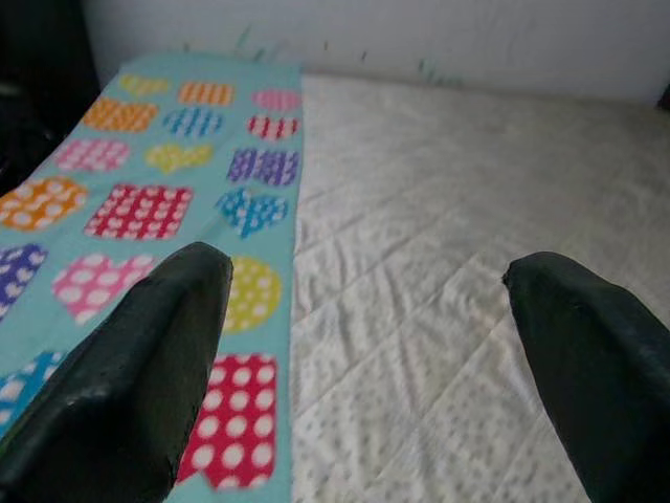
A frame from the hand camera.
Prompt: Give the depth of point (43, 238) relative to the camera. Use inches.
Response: 24.4 inches, roughly.

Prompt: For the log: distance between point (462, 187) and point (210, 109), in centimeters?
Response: Roughly 61.2 centimeters.

